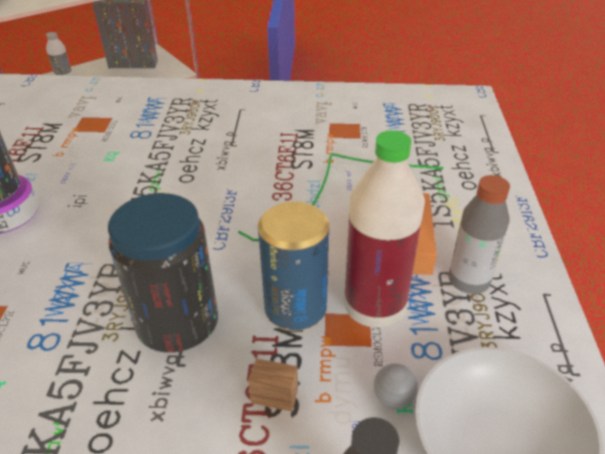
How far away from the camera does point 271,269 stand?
53.8 centimetres

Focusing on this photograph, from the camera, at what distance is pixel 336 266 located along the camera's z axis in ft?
2.162

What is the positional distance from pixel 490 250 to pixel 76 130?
24.78 inches

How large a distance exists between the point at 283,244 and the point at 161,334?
147 mm

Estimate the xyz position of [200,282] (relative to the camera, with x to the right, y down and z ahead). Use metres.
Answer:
(-0.092, 0.051, 0.531)

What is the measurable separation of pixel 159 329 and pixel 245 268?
0.468 feet

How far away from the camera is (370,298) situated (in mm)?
566

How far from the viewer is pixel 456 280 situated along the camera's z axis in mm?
625

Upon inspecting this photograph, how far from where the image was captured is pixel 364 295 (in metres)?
0.567

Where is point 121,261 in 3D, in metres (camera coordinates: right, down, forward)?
(-0.153, 0.029, 0.495)

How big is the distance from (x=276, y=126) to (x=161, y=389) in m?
0.469

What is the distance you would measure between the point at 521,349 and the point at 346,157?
1.209ft

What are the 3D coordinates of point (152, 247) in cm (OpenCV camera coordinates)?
(-12.2, 1.7, 48.0)

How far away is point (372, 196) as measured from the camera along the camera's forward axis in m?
0.499

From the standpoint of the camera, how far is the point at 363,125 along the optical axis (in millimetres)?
888

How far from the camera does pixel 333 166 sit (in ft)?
2.649

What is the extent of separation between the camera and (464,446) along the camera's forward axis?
0.489 meters
